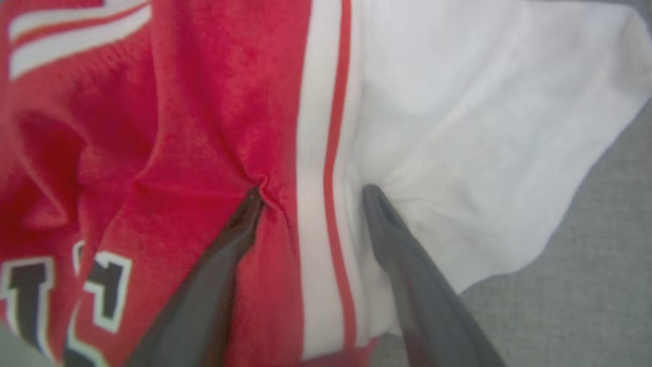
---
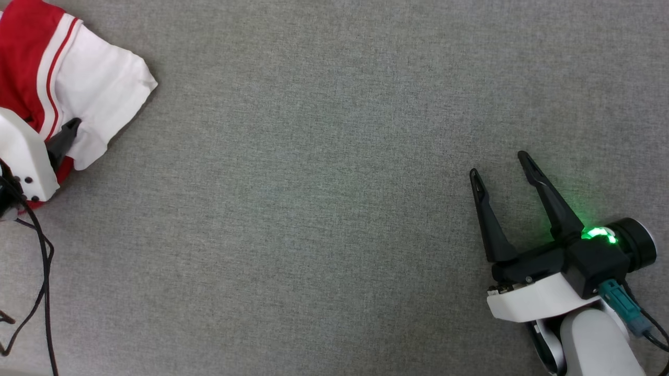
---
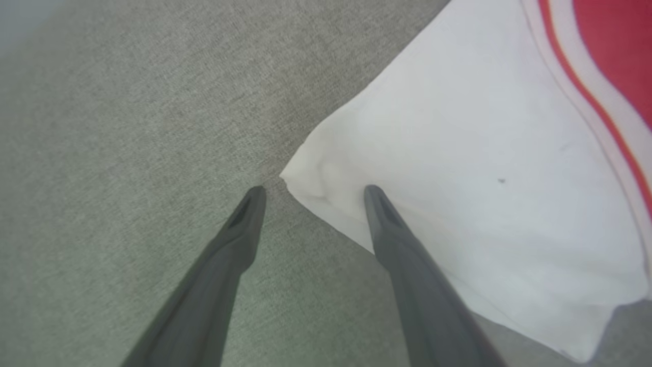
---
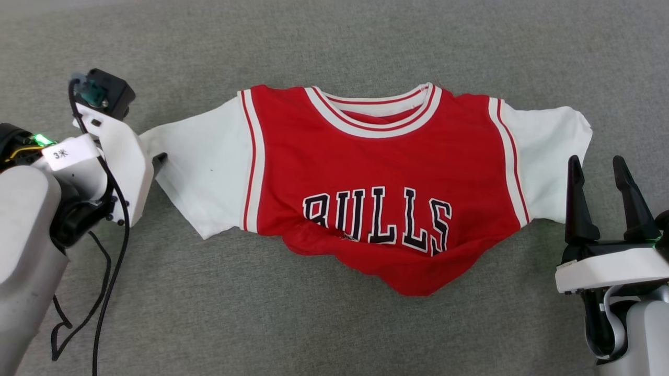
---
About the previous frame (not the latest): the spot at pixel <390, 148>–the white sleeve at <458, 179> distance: 3.1 centimetres
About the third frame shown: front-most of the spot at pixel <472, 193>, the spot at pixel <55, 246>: the spot at pixel <472, 193>
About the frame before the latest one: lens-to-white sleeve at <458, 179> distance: 10.3 centimetres
